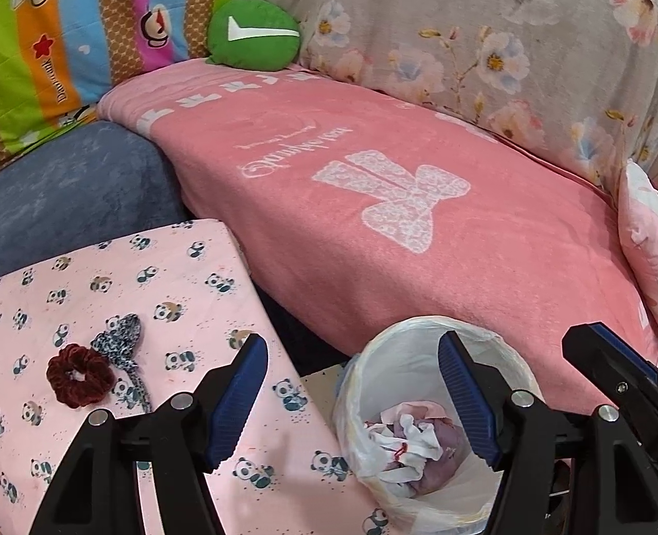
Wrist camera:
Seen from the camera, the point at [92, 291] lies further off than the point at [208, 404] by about 24 centimeters.
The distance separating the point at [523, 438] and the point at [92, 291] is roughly 44 centimeters.
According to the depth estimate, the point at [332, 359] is 57 centimeters from the camera.
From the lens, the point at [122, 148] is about 58 centimeters away.
